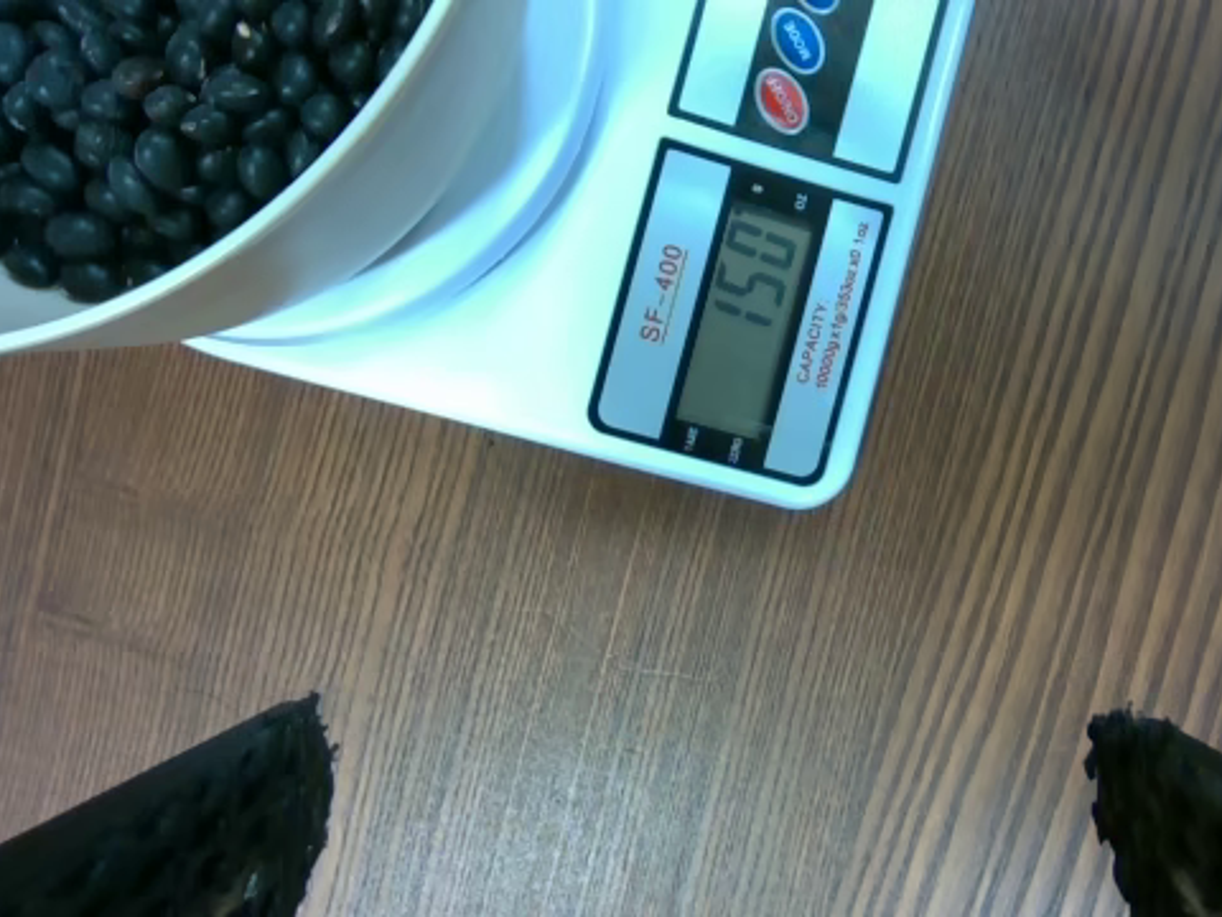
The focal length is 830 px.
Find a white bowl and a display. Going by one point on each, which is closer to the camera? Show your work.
White bowl: pixel (365, 192), depth ≈ 11.8 cm
Display: pixel (734, 373), depth ≈ 18.9 cm
Compare the depths: 11.8 < 18.9
Closer to the camera: white bowl
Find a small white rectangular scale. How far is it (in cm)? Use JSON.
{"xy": [665, 342], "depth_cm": 18.7}
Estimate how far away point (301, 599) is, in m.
0.21
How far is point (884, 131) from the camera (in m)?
0.19
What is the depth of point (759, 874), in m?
0.21
